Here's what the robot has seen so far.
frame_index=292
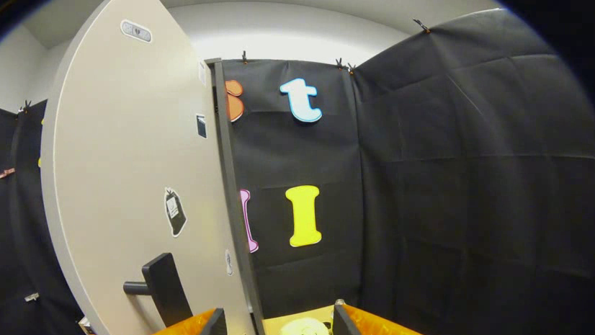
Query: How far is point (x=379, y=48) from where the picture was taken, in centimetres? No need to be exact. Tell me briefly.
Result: About 142 cm.
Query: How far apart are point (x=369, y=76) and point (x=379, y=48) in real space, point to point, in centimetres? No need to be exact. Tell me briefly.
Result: Best guess: 53 cm.
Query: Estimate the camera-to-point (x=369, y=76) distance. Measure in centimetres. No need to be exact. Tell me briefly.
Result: I'd say 117 cm.
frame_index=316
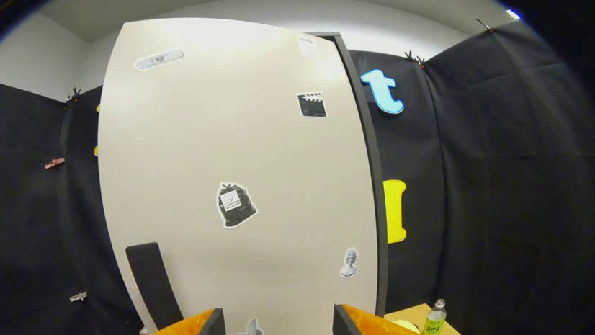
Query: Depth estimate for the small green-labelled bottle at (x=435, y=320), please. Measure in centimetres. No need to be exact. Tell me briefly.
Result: It's about 44 cm away.
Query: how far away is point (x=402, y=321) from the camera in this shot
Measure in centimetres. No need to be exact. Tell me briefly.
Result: Depth: 58 cm.
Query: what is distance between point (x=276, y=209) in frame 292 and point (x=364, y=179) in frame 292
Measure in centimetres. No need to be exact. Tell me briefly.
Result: The distance is about 49 cm.
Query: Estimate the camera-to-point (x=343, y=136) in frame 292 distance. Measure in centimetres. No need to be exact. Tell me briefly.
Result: Maybe 121 cm.
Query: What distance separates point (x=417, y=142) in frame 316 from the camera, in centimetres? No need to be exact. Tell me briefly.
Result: Point (x=417, y=142) in frame 316 sits about 104 cm away.
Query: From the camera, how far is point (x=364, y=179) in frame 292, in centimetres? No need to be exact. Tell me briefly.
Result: Around 119 cm.
